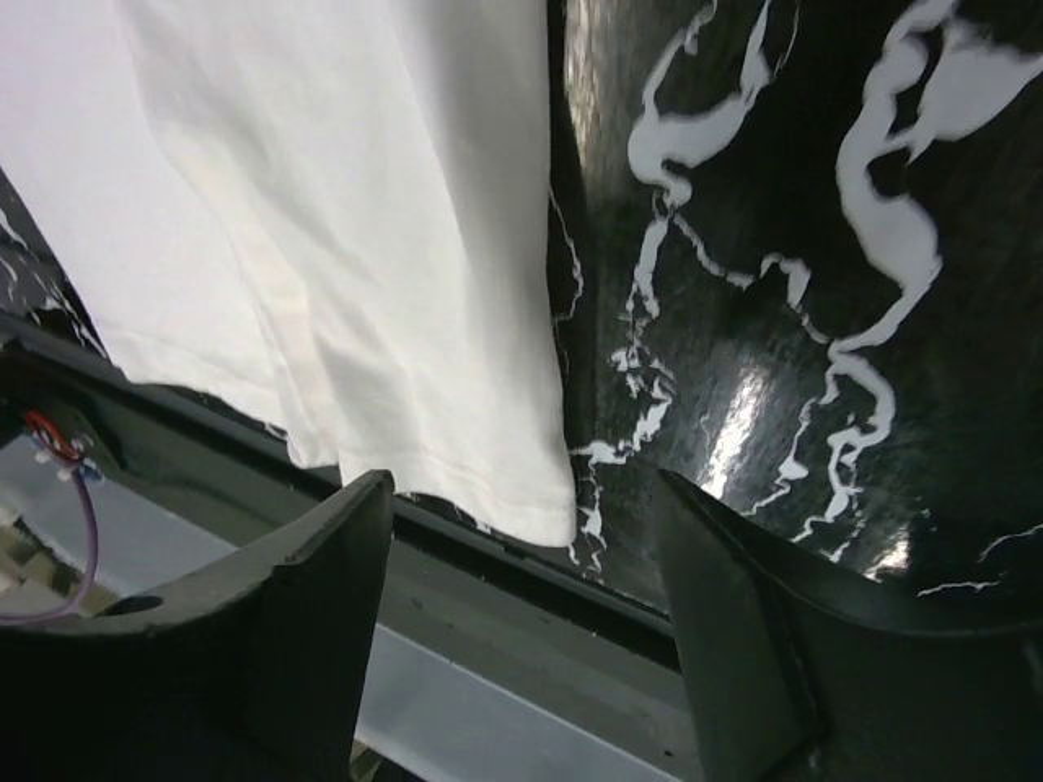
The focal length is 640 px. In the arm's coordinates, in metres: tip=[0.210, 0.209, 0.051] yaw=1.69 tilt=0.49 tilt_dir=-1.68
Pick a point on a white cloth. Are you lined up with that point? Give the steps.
White cloth: pixel (360, 142)
Spot straight below the gripper: (595, 367)
Gap right in the image ≈ -0.061 m
Gap up in the image ≈ 0.057 m
Image right, in the arm's axes = (cos(yaw), sin(yaw)) = (cos(1.69), sin(1.69)) = (-0.119, 0.993)
Image up, in the arm's axes = (-sin(yaw), cos(yaw)) = (-0.993, -0.119)
Move = gap right · image right + gap up · image up = -0.061 · (-0.119, 0.993) + 0.057 · (-0.993, -0.119) = (-0.049, -0.067) m
Goal = tip + move = (0.210, 0.209) + (-0.049, -0.067) = (0.161, 0.142) m
Distance to move = √((-0.049)² + (-0.067)²) = 0.083 m
Lined up (within 0.02 m)? 0.083 ≥ 0.02, so no
